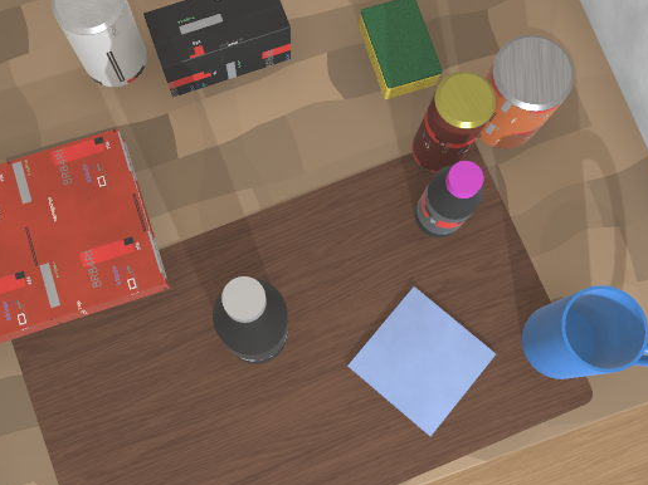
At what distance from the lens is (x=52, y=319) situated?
72.0 cm

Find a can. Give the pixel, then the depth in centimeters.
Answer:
(100, 27), 69.1 centimeters

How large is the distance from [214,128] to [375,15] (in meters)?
0.201

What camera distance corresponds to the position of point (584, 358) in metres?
0.763

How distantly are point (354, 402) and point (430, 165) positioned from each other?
0.805 ft

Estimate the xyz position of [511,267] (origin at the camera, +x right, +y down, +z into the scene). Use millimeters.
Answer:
(187, 25, 784)

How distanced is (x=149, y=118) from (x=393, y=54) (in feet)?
0.847

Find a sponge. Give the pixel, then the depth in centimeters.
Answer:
(399,47), 79.5 centimeters

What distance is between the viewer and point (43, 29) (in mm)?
818

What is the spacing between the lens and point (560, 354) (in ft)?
2.221

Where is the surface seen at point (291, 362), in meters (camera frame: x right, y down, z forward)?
(-0.032, 0.116, 0.753)

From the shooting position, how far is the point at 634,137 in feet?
2.694

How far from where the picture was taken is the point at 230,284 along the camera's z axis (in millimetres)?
534

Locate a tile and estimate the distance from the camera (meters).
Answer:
(422, 361), 0.754 meters

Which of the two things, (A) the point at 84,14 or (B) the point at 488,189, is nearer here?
(A) the point at 84,14

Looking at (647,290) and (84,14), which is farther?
(647,290)

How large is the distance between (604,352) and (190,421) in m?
0.394

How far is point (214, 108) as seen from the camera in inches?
31.78

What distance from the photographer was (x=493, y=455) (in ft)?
2.440
